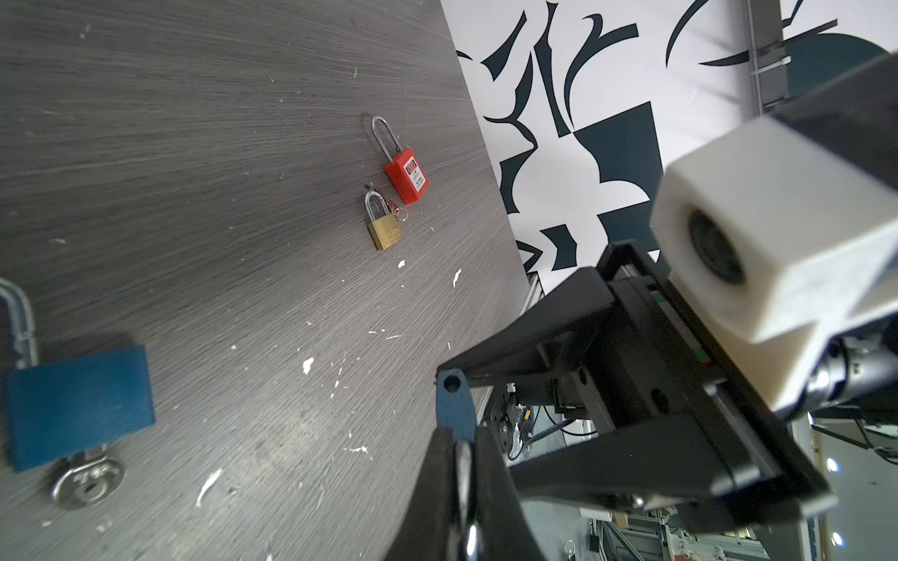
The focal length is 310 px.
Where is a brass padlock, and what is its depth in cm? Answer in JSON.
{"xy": [385, 230], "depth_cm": 30.8}
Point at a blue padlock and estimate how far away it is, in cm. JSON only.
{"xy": [107, 386], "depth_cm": 13.1}
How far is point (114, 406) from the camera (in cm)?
13.2
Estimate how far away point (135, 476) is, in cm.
14.2
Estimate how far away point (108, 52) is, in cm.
16.1
